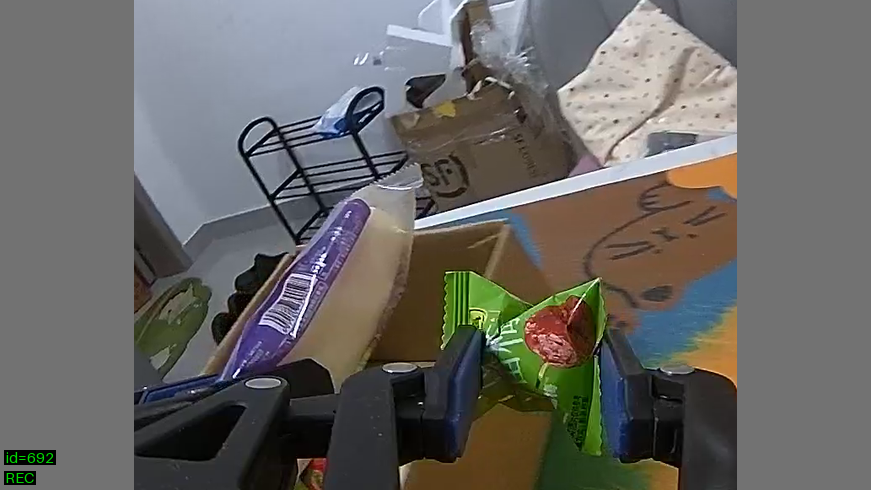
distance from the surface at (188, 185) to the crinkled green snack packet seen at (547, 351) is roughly 2.97 m
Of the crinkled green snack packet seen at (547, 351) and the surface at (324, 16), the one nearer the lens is the crinkled green snack packet seen at (547, 351).
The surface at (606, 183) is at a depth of 0.50 m.
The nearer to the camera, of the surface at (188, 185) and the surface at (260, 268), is the surface at (260, 268).
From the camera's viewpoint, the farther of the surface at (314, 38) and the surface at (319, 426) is the surface at (314, 38).
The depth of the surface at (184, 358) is 2.20 m.
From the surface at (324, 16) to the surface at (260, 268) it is 0.93 m.
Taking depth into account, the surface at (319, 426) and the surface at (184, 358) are 2.33 m apart.
